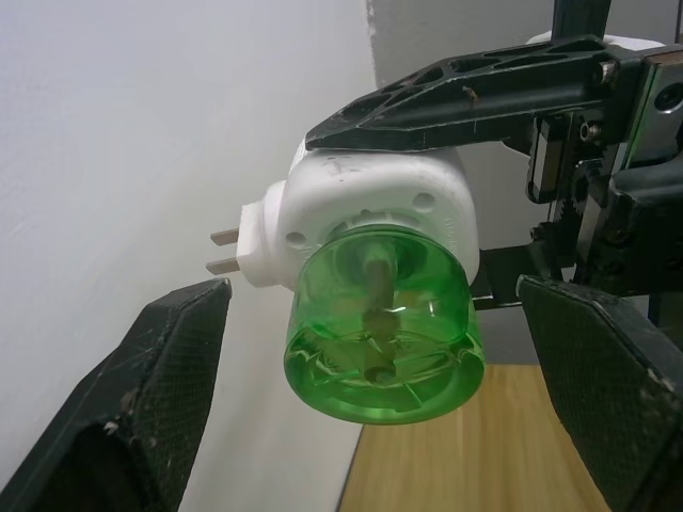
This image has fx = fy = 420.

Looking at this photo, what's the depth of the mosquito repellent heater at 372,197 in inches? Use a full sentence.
From the lens, the mosquito repellent heater at 372,197 is about 3.7 inches away.

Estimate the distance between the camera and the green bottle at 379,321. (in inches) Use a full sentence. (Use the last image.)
Looking through the camera, the green bottle at 379,321 is about 3.4 inches away.

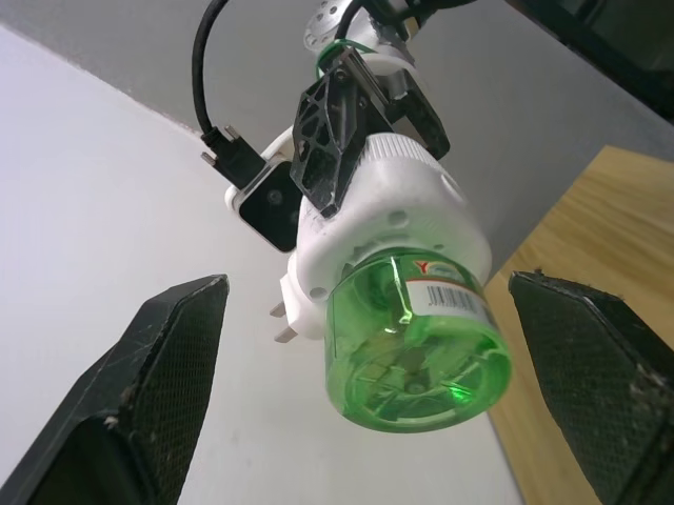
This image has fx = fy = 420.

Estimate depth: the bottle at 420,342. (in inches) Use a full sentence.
The camera sees the bottle at 420,342 at a depth of 3.6 inches.

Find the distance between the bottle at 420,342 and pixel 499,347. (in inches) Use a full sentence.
The actual distance between the bottle at 420,342 and pixel 499,347 is close to 0.8 inches.

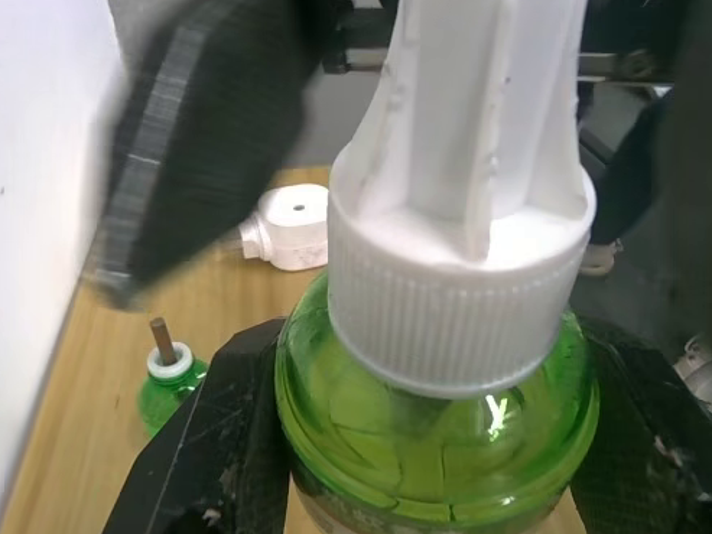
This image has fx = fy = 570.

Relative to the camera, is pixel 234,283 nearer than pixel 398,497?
nope

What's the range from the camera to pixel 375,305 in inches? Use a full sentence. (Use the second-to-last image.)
As far as I can tell, pixel 375,305 is 3.9 inches from the camera.

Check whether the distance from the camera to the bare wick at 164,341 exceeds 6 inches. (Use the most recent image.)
yep

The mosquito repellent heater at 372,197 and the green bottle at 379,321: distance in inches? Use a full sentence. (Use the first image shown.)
distance from the mosquito repellent heater at 372,197 to the green bottle at 379,321 is roughly 1.1 inches

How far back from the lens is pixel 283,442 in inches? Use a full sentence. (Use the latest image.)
The estimated depth of pixel 283,442 from the camera is 2.8 inches.

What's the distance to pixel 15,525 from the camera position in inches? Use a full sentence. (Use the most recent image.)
The camera is separated from pixel 15,525 by 10.4 inches.

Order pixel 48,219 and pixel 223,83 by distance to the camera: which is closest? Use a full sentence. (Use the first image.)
Comparing pixel 48,219 with pixel 223,83, the nearer to the camera is pixel 48,219.

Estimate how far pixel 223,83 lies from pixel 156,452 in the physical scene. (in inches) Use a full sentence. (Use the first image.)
The vector from pixel 156,452 to pixel 223,83 has a length of 9.2 inches.

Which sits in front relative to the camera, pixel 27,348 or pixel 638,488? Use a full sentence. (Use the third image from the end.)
Depth-wise, of pixel 27,348 and pixel 638,488, the nearer is pixel 638,488.

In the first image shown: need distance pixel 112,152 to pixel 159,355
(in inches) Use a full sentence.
As the crow flies, pixel 112,152 to pixel 159,355 is 5.3 inches.

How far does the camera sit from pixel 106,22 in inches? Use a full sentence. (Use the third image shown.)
Pixel 106,22 sits 22.7 inches from the camera.

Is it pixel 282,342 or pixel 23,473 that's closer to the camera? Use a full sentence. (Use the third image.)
Of pixel 282,342 and pixel 23,473, nearest the camera position is pixel 282,342.

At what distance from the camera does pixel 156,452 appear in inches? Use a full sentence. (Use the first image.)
Pixel 156,452 has a depth from the camera of 2.4 inches.

